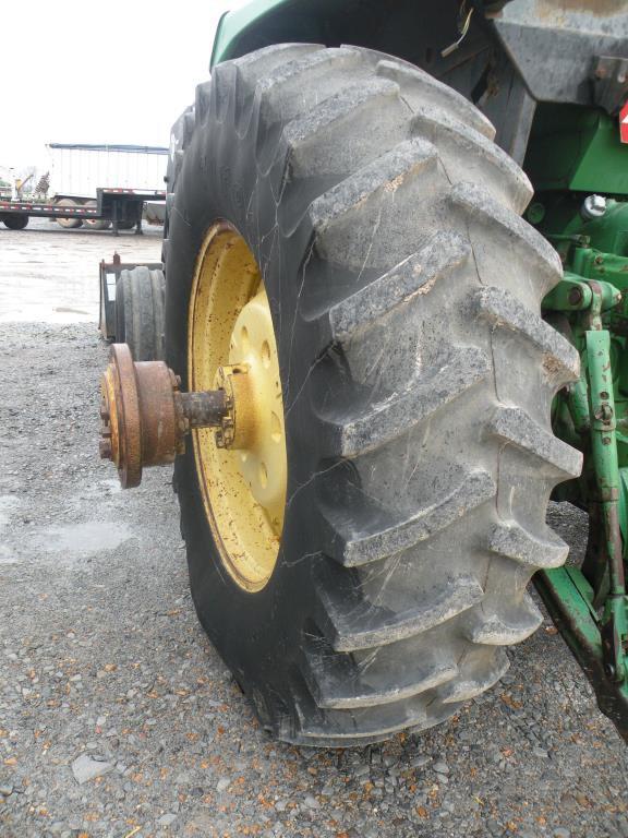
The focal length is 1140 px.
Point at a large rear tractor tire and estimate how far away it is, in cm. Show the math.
Pixel: (360, 387)
Edges: (333, 49), (387, 731)
Apparent size = sqrt((387 - 333)**2 + (731 - 49)**2) = 684 px
True size ~ 165.5 cm
Distance = focal length * true size / apparent size = 1140 * 165.5 / 684 = 275.8 cm
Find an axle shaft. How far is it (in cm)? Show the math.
Pixel: (151, 414)
Edges: (100, 428), (226, 394)
Apparent size = sqrt((226 - 100)**2 + (428 - 394)**2) = 131 px
True size ~ 37.8 cm
Distance = focal length * true size / apparent size = 1140 * 37.8 / 131 = 328.9 cm
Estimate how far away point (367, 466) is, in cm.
263.9
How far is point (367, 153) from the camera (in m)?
2.731
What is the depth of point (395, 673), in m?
2.782
